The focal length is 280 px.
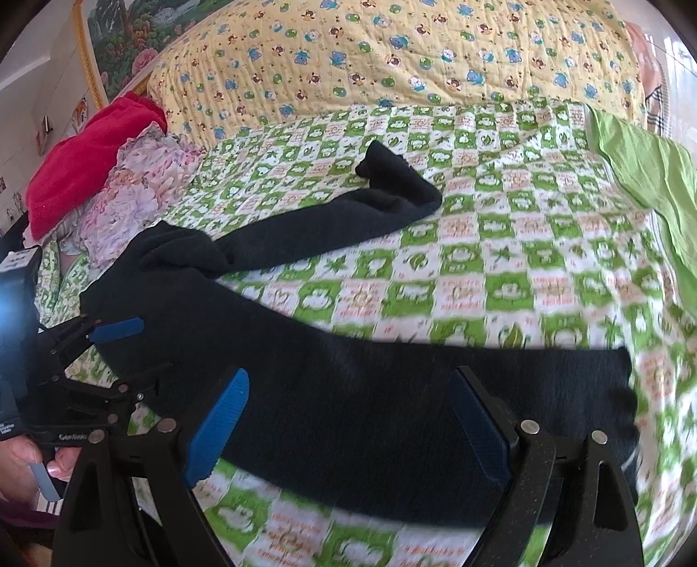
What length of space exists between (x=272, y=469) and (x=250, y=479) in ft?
0.087

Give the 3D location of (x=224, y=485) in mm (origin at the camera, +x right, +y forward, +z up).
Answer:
(-90, 147, -145)

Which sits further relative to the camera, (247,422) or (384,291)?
(384,291)

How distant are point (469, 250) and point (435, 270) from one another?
41 mm

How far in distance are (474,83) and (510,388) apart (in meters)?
0.554

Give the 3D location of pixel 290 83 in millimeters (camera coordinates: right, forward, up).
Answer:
(-126, 486, 440)

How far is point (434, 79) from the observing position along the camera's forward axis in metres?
0.420

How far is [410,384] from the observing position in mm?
158

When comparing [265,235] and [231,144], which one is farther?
[231,144]

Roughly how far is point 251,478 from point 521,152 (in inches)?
20.54

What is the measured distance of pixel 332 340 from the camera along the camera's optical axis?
202 mm

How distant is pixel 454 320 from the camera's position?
0.190 m

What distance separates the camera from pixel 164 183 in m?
0.547

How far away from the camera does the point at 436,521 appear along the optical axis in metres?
0.096

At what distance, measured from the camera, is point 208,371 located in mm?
208

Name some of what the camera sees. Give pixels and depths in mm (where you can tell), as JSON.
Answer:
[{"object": "pink floral cloth", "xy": [138, 188], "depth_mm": 511}, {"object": "red cloth", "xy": [84, 166]}, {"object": "plain green sheet", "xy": [658, 188]}]

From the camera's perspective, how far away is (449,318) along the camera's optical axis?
19.3cm
